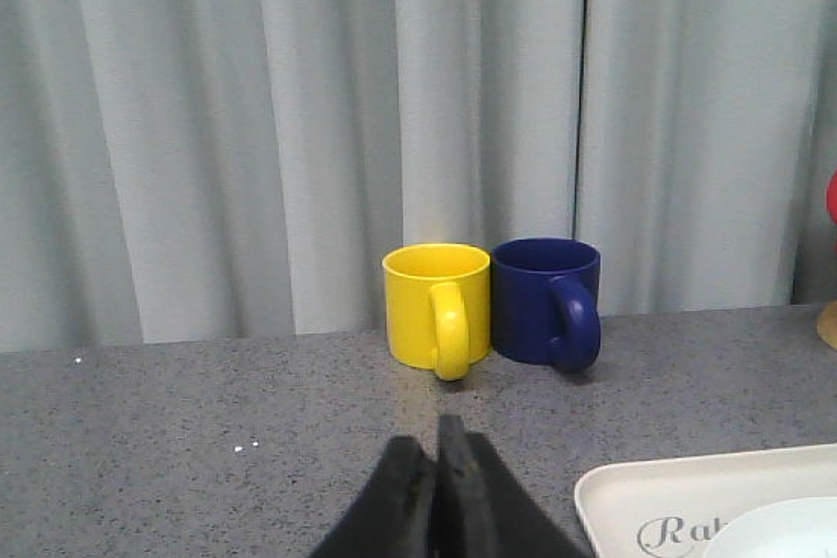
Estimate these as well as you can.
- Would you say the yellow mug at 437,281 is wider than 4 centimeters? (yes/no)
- yes
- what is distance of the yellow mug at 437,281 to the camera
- ~56.9 centimeters
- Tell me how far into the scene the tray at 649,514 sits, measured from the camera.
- ~42.5 centimeters
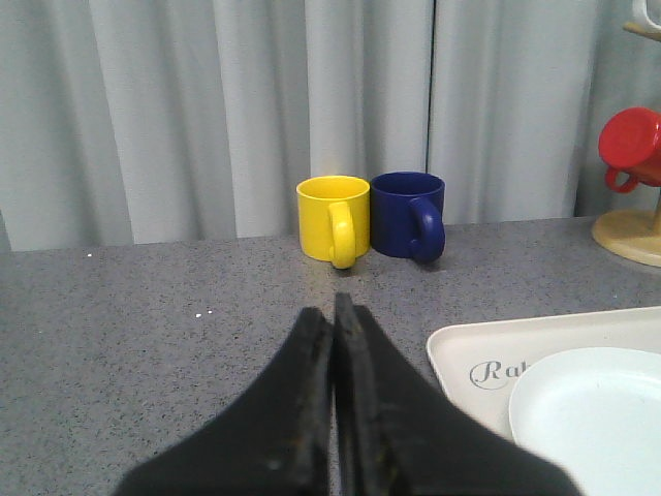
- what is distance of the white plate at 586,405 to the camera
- ~37.4 centimeters
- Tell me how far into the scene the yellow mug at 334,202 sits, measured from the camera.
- ~56.9 centimeters
